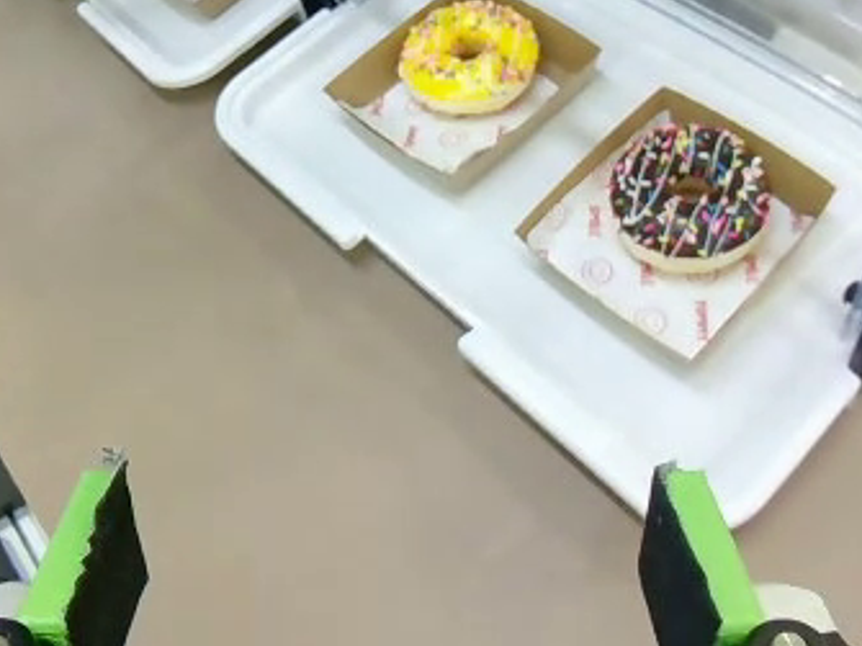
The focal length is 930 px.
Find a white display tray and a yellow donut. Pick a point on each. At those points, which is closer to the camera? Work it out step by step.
White display tray: pixel (739, 415), depth ≈ 44.7 cm
Yellow donut: pixel (472, 55), depth ≈ 62.5 cm
Comparison: 44.7 < 62.5
Answer: white display tray
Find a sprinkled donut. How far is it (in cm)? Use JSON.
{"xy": [688, 184], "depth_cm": 49.9}
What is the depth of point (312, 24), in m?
0.68
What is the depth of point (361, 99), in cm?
64.5
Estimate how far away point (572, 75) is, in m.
0.58
